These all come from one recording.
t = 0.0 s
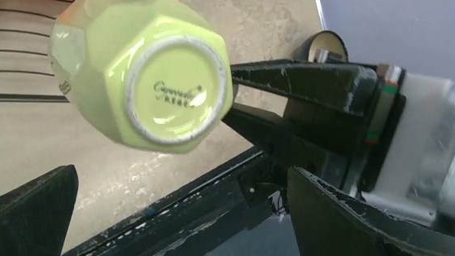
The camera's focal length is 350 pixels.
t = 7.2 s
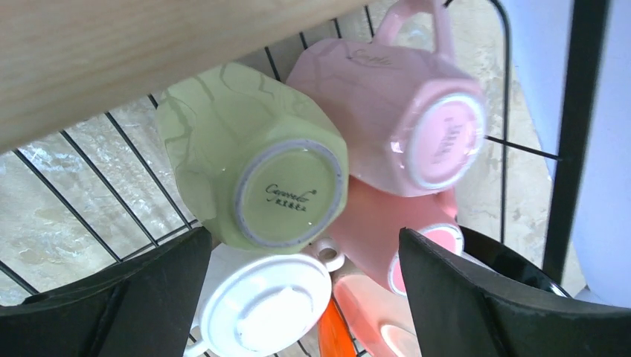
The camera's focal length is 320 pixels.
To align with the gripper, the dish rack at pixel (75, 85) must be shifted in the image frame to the right.
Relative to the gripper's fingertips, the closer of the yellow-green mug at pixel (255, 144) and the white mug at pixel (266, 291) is the yellow-green mug.
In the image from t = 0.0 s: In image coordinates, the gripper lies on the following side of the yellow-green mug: right.
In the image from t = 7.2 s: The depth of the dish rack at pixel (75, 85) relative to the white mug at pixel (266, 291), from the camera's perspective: closer.
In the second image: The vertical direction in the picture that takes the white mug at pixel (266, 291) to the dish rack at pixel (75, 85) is up.
